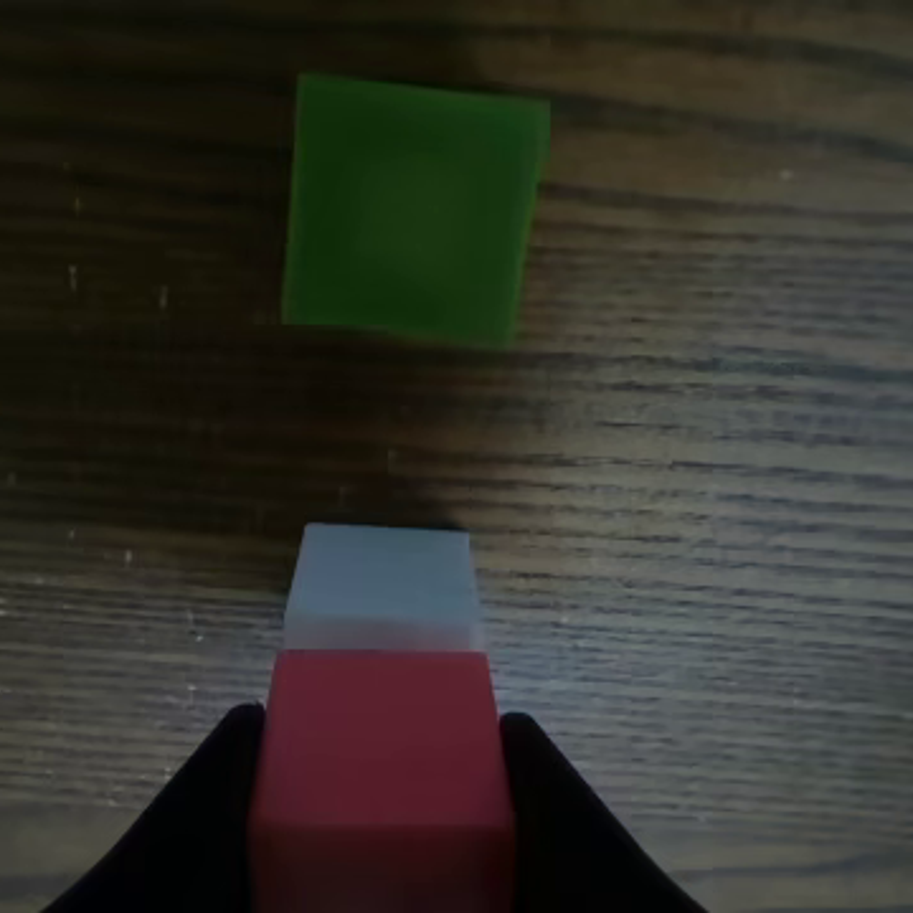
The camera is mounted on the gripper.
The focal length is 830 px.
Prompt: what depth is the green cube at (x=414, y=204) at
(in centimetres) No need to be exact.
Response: The green cube at (x=414, y=204) has a depth from the camera of 9 cm.

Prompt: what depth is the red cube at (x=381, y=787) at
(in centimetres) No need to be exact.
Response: The red cube at (x=381, y=787) has a depth from the camera of 8 cm.

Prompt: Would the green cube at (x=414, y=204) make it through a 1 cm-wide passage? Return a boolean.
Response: False

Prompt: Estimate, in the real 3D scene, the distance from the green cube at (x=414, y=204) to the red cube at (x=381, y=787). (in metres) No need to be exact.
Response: The direct distance between the green cube at (x=414, y=204) and the red cube at (x=381, y=787) works out to 0.06 m.

